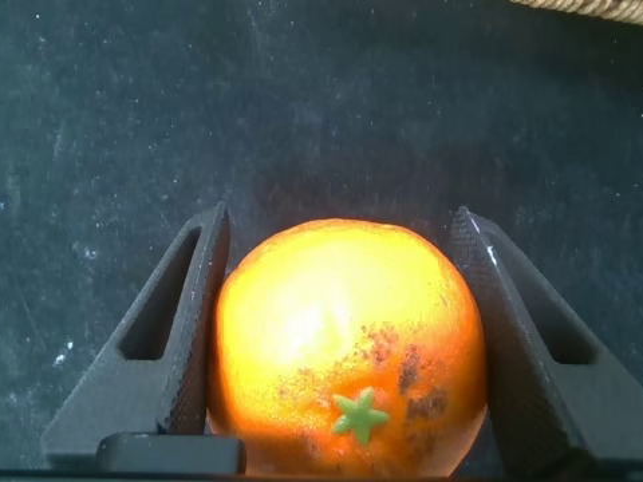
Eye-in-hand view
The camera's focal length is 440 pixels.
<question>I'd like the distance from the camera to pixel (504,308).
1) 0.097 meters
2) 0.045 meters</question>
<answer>1)</answer>
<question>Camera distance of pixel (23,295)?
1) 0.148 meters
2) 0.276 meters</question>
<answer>1)</answer>
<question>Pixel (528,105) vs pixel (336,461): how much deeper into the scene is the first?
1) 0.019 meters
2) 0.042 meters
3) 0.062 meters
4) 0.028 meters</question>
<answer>3)</answer>
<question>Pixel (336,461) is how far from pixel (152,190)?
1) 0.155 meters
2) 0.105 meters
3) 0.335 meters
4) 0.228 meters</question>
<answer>2)</answer>
